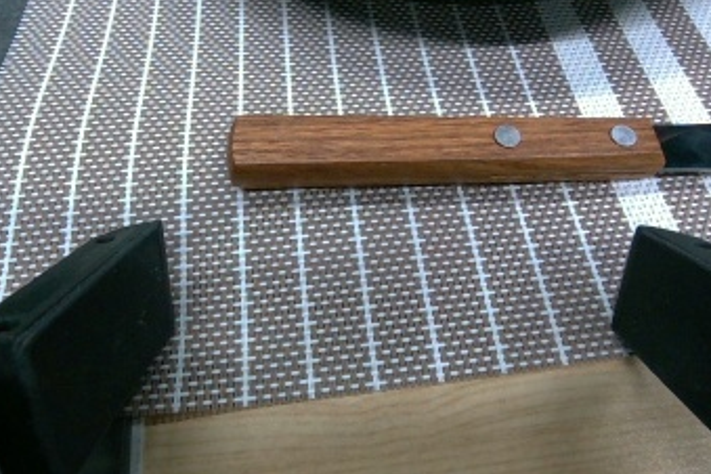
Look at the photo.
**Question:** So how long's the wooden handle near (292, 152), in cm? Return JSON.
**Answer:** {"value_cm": 9.7}

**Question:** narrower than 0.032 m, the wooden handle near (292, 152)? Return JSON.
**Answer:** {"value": true}

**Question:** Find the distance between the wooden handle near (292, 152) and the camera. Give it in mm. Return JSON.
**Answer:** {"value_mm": 99}

